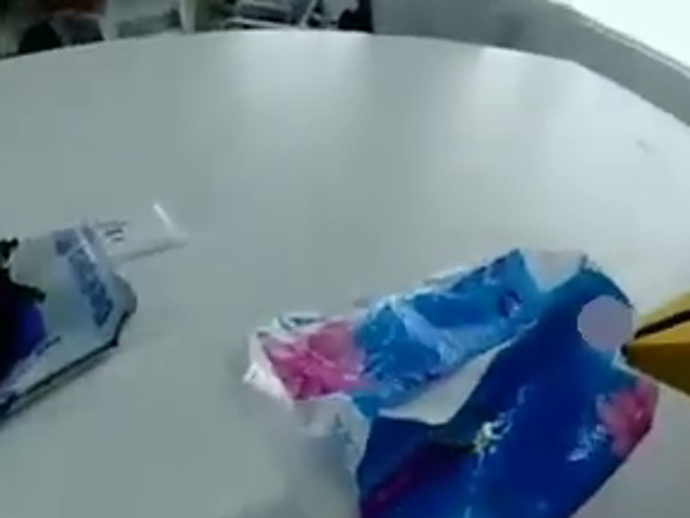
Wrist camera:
[INFO] how much farther the spot at [660, 255] is than the spot at [3, 512]: 0.243 meters.
[INFO] how much farther the spot at [672, 97] is than the spot at [470, 250]: 1.213 meters.
[INFO] how much farther the spot at [355, 65] is than the spot at [355, 135]: 0.194 meters.
[INFO] the spot at [173, 241] distance to camera: 0.337 meters.
[INFO] distance between the spot at [3, 512] and the spot at [660, 255]: 0.535 meters.
